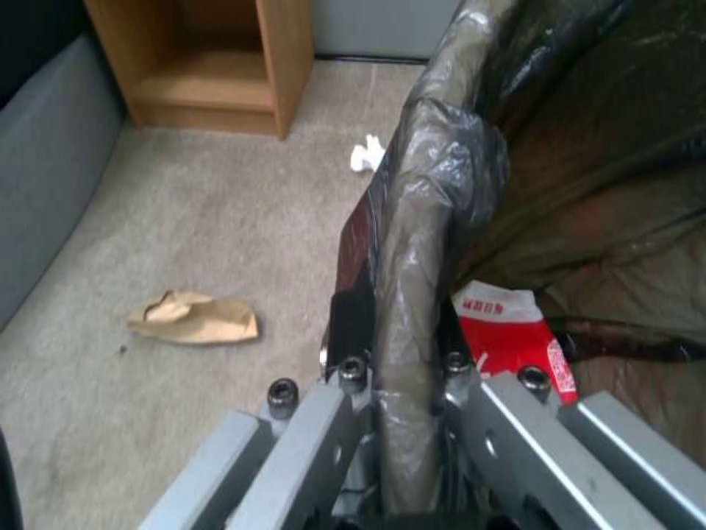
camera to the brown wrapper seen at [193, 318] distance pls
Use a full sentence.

In camera coordinates, the brown wrapper seen at [193, 318] has a depth of 59.9 centimetres.

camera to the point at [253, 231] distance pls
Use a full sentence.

In camera coordinates, the point at [253, 231] has a depth of 75.0 centimetres.

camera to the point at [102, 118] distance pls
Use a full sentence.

In camera coordinates, the point at [102, 118] has a depth of 83.8 centimetres.

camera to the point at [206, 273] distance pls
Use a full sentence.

In camera coordinates, the point at [206, 273] has a depth of 70.3 centimetres.

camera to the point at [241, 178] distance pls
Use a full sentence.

In camera coordinates, the point at [241, 178] has a depth of 83.5 centimetres.

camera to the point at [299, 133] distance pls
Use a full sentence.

In camera coordinates, the point at [299, 133] has a depth of 90.9 centimetres.

